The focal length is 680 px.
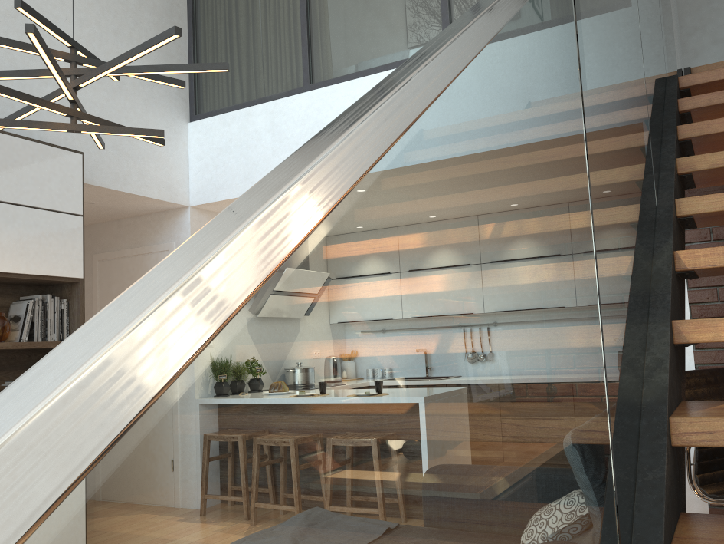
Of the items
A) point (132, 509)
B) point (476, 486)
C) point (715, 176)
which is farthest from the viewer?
point (715, 176)

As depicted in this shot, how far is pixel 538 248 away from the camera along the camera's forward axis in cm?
67

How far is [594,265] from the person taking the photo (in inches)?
36.9

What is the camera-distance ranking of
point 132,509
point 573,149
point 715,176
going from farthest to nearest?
point 715,176
point 573,149
point 132,509

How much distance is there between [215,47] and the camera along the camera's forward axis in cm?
561

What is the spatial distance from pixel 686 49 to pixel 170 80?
6.87 metres

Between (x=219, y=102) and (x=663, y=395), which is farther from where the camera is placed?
(x=219, y=102)

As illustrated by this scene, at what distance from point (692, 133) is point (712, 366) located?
1.78 meters

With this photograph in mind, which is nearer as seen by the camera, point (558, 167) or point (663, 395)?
point (558, 167)

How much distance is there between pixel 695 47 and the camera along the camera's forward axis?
7.58 meters

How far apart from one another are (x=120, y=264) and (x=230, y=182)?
1341mm

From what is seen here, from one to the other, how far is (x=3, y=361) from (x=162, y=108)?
2344 millimetres

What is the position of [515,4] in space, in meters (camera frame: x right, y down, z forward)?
(0.15, -0.26, 0.65)

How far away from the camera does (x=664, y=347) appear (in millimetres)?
1347

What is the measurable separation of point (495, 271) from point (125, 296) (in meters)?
0.36

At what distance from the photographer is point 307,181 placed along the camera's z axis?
295 mm

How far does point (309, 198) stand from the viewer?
295mm

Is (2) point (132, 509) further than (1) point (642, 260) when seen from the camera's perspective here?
No

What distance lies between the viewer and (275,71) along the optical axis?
17.4 feet

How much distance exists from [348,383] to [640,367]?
1.09 m

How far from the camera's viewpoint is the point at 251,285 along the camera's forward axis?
255 millimetres

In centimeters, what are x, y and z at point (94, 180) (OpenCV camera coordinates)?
(-186, -63, 475)

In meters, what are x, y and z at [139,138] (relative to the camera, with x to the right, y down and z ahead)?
(-0.86, -0.52, 2.64)
